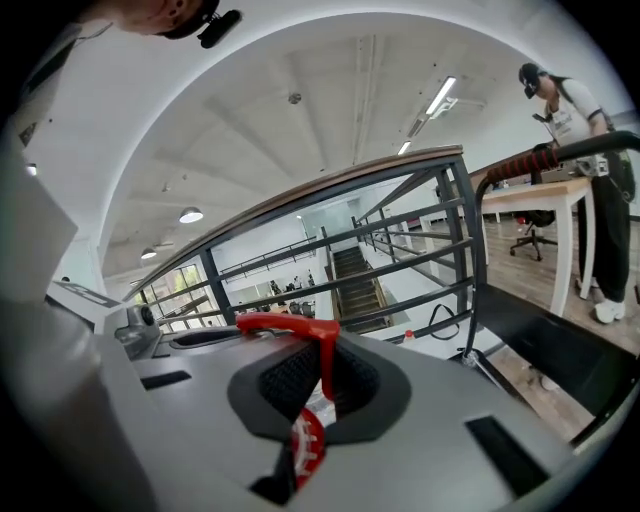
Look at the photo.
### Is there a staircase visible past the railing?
Yes, there is.

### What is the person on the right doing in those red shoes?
The person's shoes are white, not red, and they are standing by a table.

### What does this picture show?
A fisheye view from a gripper with red parts shows an indoor space with a railing, a staircase beyond it, and a person standing by a table on the right.

### distance from camera to the red cap at 409,335, in metres? Reply in plain English.
Looks like 0.54 metres.

### Say how far the red cap at 409,335 is from the point at 350,122. Measure in metres. Reply in plain English.
~4.72 metres

